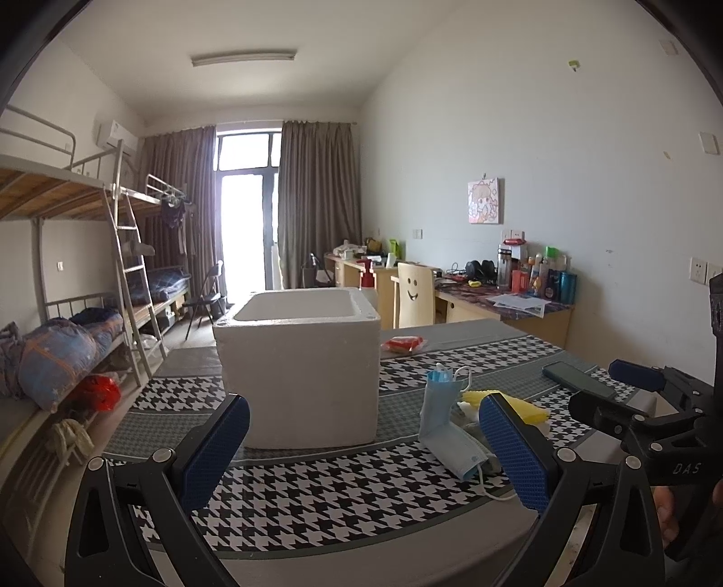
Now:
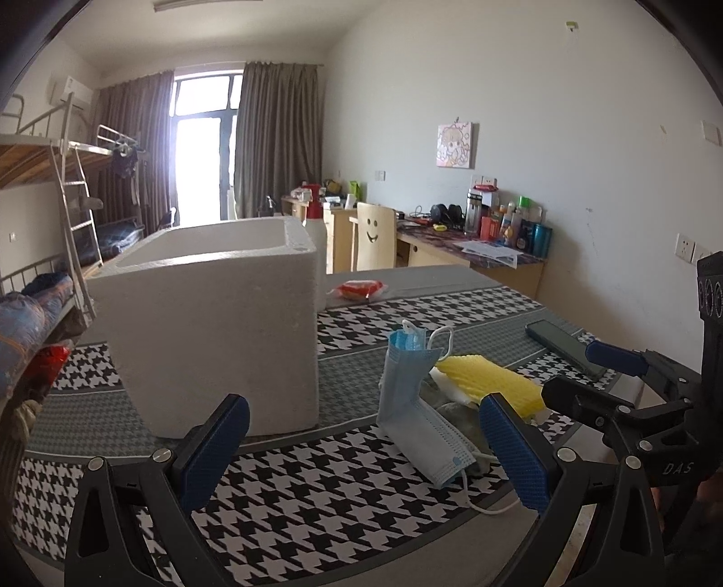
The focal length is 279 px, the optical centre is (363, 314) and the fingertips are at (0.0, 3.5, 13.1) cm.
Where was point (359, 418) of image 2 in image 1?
[405, 437]
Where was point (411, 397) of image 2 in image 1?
[444, 420]
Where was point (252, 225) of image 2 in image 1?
[323, 294]
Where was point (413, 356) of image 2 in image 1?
[443, 386]
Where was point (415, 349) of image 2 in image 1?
[445, 382]
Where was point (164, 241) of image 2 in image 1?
[253, 302]
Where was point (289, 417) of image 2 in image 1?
[355, 433]
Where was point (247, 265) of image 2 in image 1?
[327, 329]
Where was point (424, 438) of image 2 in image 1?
[452, 446]
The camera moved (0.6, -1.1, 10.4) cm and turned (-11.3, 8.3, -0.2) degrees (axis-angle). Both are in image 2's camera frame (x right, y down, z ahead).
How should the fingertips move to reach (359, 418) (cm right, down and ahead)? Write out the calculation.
Match in image 1: (405, 437)
Lens distortion: too large to triangulate
Depth ≈ 25.1 cm
Right of the camera ≈ -0.4 cm
Down from the camera ≈ 9.8 cm
Offset = (right, down, depth) − fingertips = (-0.4, 9.8, 25.1) − (0.0, 3.5, 13.1) = (-0.4, 6.3, 12.0) cm
Between the fingers? no
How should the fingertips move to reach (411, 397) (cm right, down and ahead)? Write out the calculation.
Match in image 1: (444, 420)
Lens distortion: too large to triangulate
Depth ≈ 23.4 cm
Right of the camera ≈ 4.2 cm
Down from the camera ≈ 7.2 cm
Offset = (right, down, depth) − fingertips = (4.2, 7.2, 23.4) − (0.0, 3.5, 13.1) = (4.2, 3.7, 10.3) cm
Between the fingers? no
